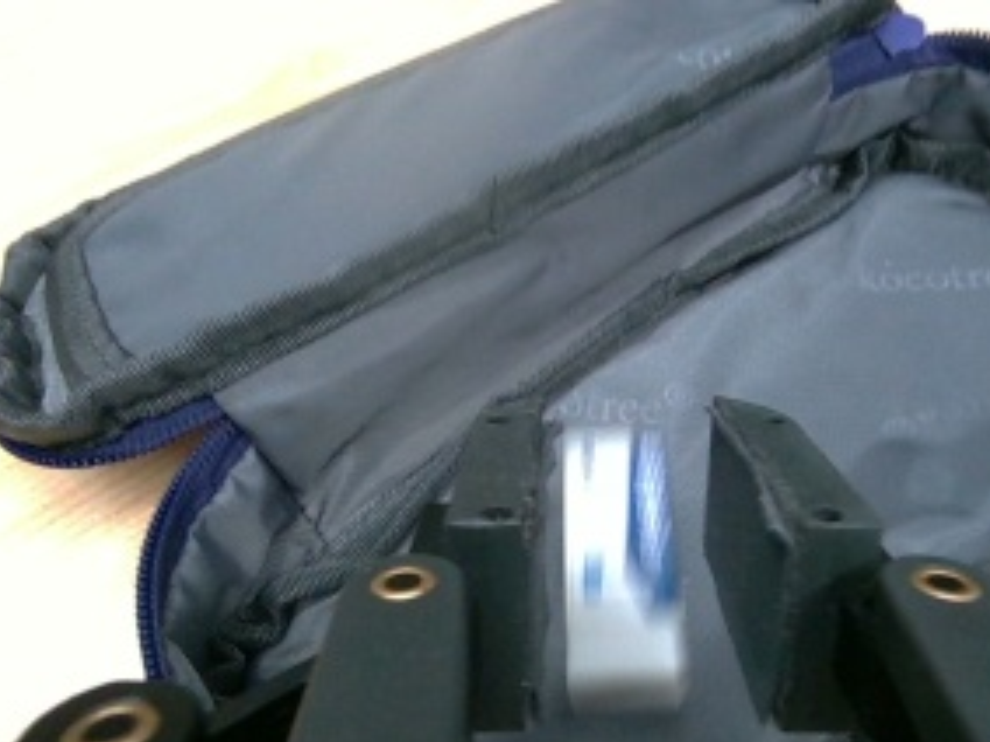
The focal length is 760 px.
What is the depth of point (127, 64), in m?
0.24
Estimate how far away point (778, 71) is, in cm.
16.4
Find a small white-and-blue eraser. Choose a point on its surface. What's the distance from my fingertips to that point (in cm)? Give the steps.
Where the fingertips would meet: at (617, 471), depth ≈ 11.4 cm
Small white-and-blue eraser: at (624, 586), depth ≈ 11.3 cm
Forward = object depth − fingertip depth = 11.3 − 11.4 = -0.1 cm
Right of the fingertips ≈ 0.1 cm
Down from the fingertips ≈ 1.7 cm
Straight-line distance = √(forward² + right² + down²) = √((-0.1)² + 0.1² + 1.7²) = 1.7 cm
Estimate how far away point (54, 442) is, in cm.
12.8
